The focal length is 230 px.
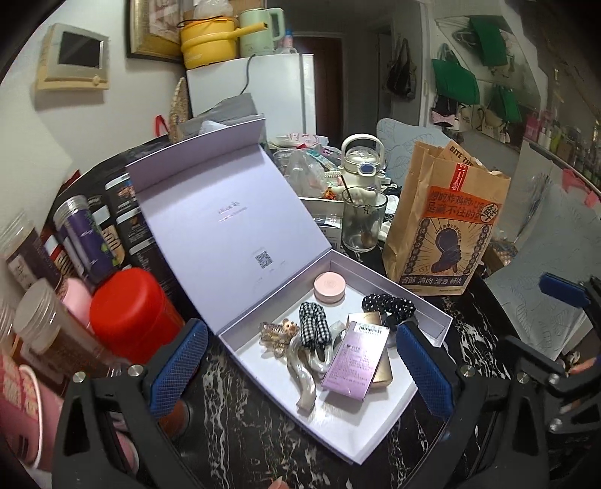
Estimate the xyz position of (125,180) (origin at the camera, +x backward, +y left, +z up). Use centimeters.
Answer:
(-24.7, 24.8, 10.6)

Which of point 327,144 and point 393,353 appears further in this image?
point 327,144

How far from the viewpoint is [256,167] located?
348 millimetres

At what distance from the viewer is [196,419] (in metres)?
0.22

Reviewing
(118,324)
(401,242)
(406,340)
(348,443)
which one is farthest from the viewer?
(401,242)

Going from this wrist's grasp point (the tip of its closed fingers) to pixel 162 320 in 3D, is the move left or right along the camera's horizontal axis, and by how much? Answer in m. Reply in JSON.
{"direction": "left", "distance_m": 0.145}

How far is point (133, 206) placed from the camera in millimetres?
261

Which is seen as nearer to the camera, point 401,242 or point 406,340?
point 406,340

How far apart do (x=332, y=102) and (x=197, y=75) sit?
3.22 meters

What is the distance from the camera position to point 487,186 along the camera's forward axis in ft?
0.71

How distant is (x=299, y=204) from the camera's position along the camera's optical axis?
1.199 feet

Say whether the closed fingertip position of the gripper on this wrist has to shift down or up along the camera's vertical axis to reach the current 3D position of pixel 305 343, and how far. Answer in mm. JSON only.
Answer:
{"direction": "down", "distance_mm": 70}

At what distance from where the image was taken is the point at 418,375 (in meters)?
0.08

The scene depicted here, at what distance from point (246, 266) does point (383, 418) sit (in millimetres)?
267

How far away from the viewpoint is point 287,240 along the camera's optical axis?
338 mm

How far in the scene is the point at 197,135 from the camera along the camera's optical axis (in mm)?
451

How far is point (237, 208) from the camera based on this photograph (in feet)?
1.03

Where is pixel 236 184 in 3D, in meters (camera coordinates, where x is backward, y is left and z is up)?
(-0.325, 0.094, 0.104)

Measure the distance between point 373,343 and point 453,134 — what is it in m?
2.10

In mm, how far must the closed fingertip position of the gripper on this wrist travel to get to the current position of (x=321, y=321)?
164

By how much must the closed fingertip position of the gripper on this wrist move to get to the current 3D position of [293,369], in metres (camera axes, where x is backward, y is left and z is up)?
(-0.119, 0.006, -0.102)

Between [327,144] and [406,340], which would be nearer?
[406,340]

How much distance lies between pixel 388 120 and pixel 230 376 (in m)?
0.92

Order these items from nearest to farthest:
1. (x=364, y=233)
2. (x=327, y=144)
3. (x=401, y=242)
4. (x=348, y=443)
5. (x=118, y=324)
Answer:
(x=118, y=324) → (x=348, y=443) → (x=401, y=242) → (x=364, y=233) → (x=327, y=144)

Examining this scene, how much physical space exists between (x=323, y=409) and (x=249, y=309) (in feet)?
0.52

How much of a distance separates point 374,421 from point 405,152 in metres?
0.78

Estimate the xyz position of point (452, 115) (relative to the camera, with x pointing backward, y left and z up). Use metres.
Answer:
(-1.286, -1.218, 1.105)
